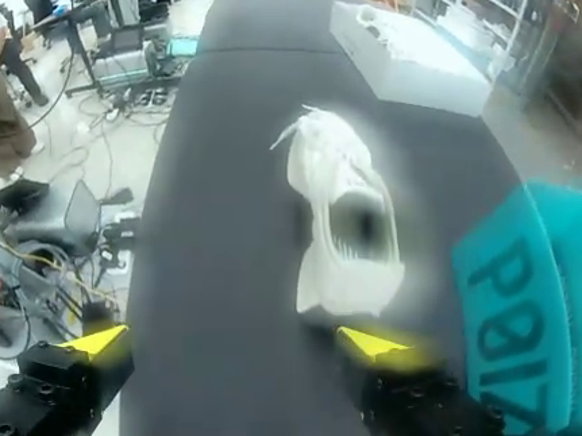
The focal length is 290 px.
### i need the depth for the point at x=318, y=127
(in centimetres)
About 29.1 centimetres.

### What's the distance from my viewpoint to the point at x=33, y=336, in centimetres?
About 53.7 centimetres.

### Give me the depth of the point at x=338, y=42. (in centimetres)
About 65.7 centimetres.

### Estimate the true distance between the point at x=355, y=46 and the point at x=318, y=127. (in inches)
About 16.8 inches.

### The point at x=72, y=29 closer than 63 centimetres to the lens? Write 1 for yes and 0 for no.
0

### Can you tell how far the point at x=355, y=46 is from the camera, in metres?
About 0.565 metres.

